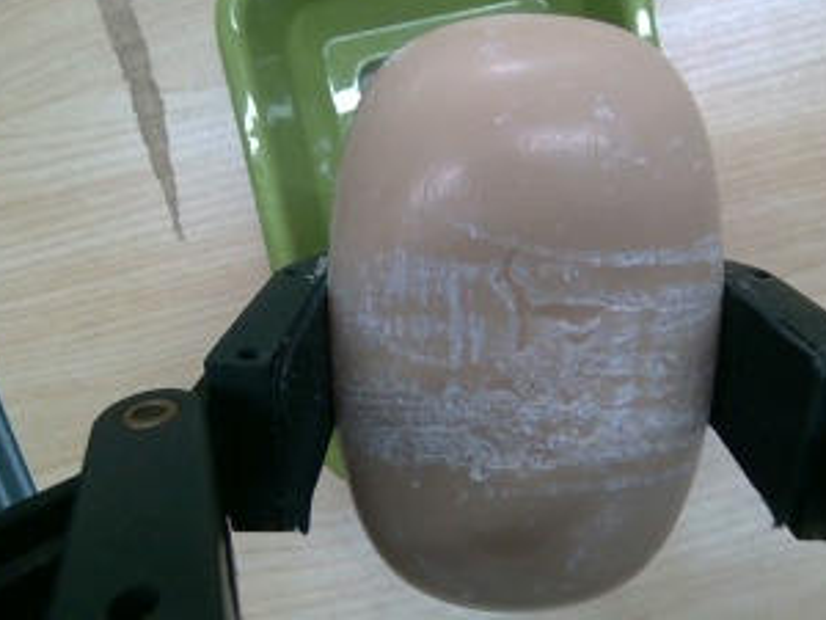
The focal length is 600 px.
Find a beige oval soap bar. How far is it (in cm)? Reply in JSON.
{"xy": [527, 257], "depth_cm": 7.3}
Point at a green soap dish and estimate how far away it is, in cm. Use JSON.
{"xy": [318, 15], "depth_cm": 14.7}
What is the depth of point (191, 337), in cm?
17.6
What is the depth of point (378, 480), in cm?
8.2
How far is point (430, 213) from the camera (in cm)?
7.4
